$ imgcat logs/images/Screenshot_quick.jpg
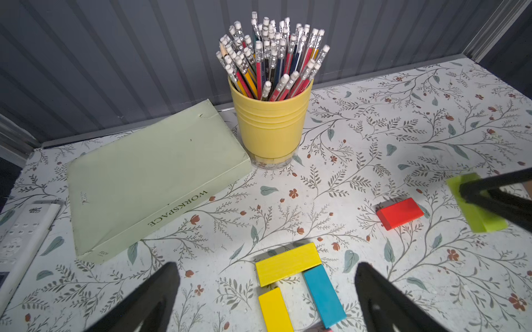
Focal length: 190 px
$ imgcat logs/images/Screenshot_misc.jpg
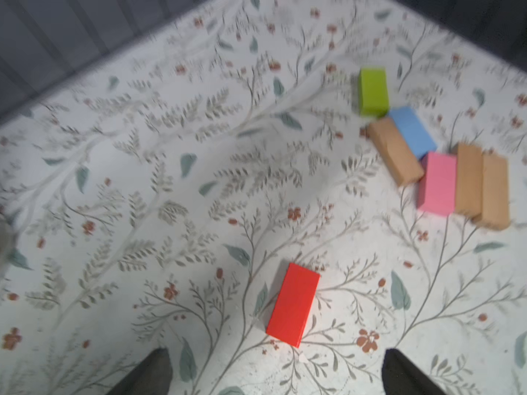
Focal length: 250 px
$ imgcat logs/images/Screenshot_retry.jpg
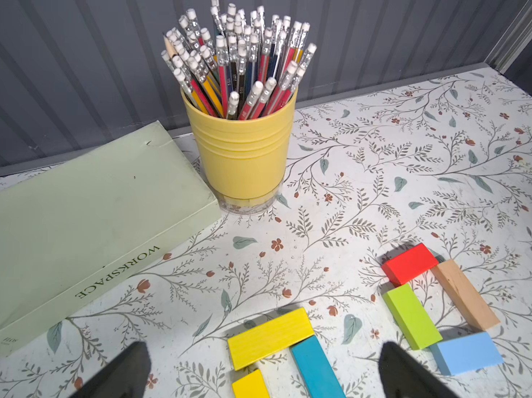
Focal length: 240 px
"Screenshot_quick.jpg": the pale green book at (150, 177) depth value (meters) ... 0.307
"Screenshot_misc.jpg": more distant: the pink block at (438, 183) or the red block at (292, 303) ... pink block
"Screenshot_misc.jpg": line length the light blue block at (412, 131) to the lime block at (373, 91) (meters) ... 0.065
